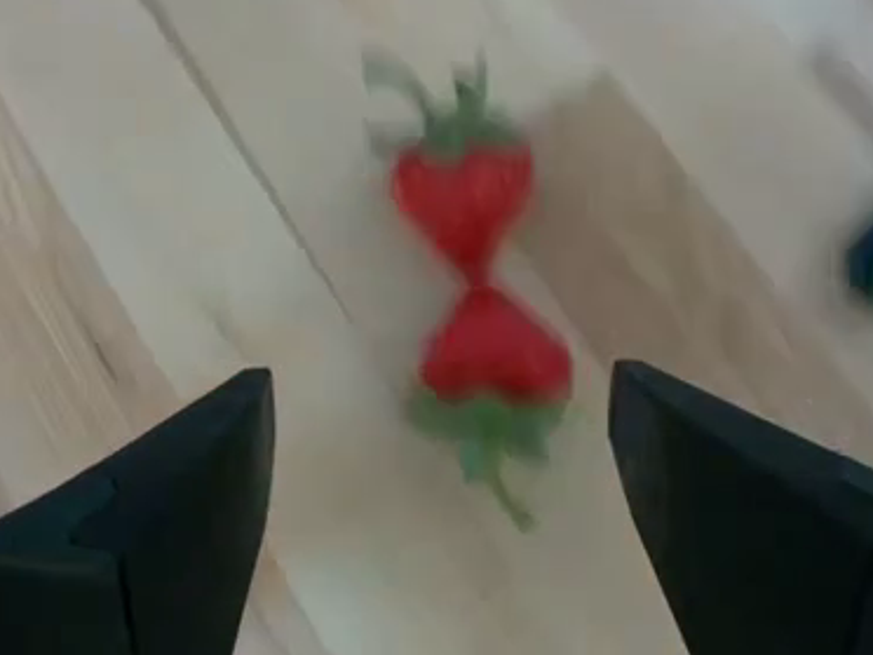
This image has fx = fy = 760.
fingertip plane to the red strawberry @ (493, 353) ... 4cm
